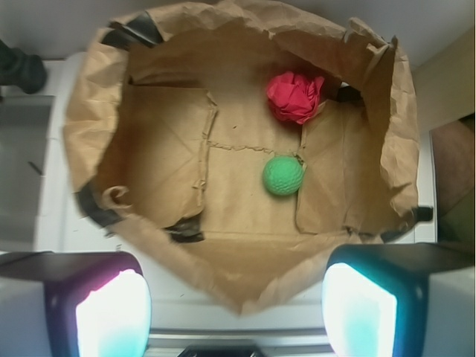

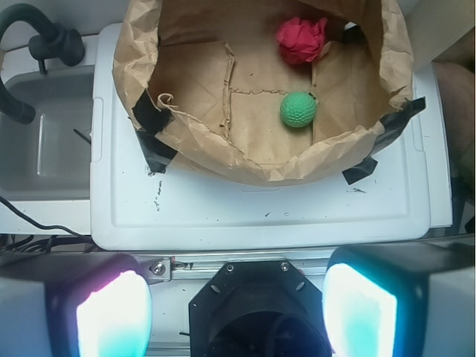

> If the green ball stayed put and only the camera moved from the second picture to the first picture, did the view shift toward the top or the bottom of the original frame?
The top.
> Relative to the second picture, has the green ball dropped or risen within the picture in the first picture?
Dropped.
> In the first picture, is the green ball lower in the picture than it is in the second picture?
Yes.
